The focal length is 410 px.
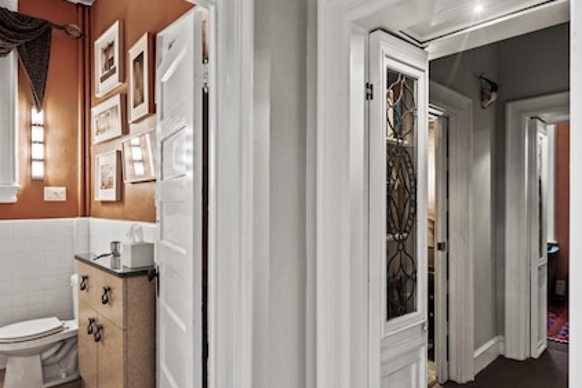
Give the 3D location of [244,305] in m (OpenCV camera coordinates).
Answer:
(-0.17, 0.42, 1.53)

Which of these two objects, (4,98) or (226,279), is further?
(4,98)

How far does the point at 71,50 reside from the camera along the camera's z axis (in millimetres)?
3603

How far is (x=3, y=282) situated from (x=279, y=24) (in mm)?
3038

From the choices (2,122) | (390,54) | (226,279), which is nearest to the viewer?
(226,279)

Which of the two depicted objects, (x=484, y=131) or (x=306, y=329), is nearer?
(x=306, y=329)

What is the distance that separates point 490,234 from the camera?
3.45m

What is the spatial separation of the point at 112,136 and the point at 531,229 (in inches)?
142

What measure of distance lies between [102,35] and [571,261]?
3.57m

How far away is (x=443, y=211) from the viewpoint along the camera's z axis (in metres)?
3.22

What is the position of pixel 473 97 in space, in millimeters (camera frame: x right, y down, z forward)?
(1427, -750, 3240)

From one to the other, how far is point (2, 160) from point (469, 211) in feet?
12.1

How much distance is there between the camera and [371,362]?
5.56 ft

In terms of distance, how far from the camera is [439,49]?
205cm

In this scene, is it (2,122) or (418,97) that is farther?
(2,122)

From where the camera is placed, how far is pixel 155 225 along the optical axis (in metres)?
2.60

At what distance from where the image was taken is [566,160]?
5.90m

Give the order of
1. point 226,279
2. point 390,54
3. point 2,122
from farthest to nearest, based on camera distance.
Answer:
point 2,122, point 390,54, point 226,279

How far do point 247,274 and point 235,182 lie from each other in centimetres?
34

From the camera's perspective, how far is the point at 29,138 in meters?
3.37

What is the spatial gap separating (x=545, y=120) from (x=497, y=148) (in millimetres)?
725

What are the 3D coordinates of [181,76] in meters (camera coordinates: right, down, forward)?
(-0.48, -0.51, 1.82)

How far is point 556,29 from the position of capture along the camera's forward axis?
10.8ft
